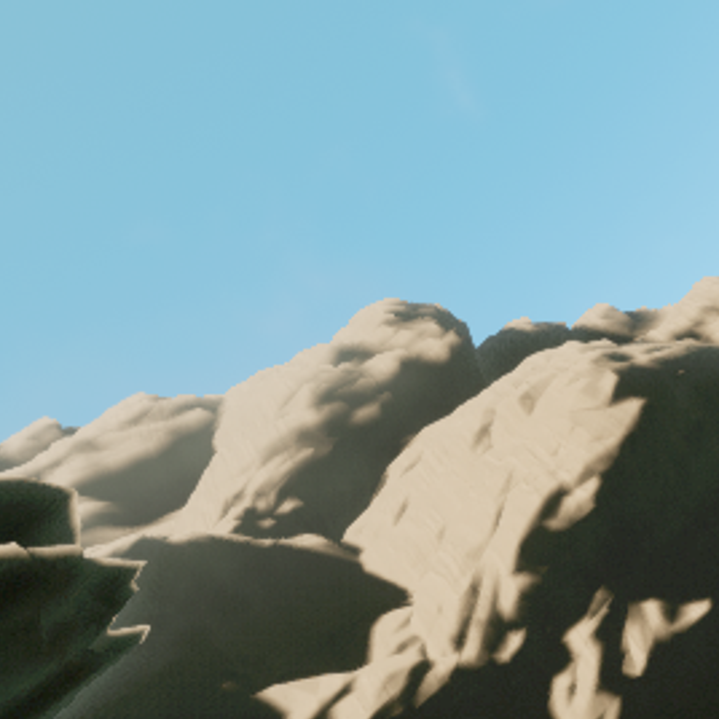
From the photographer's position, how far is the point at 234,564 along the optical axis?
6527 centimetres

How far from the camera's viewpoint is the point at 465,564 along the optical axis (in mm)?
53784

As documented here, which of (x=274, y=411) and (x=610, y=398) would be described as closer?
(x=610, y=398)

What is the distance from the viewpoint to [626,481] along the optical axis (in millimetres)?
52478

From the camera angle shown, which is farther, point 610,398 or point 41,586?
point 610,398

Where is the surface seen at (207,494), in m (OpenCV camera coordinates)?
(-11.33, 10.45, 77.00)

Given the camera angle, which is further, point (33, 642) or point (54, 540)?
point (54, 540)

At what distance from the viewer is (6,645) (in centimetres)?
914

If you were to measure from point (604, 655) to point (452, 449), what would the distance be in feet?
64.5

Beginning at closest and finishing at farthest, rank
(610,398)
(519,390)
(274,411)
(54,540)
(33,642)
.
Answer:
(33,642)
(54,540)
(610,398)
(519,390)
(274,411)

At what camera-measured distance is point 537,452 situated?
2222 inches

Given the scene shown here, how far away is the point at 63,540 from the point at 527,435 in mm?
46818

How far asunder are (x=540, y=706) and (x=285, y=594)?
68.0 ft

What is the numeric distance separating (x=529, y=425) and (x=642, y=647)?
55.2 ft

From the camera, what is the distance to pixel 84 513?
83194 millimetres

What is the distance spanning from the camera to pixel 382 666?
173ft

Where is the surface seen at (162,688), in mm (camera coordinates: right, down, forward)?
(-10740, 19012, 58251)

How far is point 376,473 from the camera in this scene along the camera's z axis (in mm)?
74623

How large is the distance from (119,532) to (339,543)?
21220mm

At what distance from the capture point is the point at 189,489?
286 ft

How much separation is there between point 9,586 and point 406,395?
71506 mm

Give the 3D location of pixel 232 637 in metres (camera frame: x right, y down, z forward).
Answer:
(-7.37, 17.63, 62.51)

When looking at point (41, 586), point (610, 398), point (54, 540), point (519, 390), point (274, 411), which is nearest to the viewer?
point (41, 586)
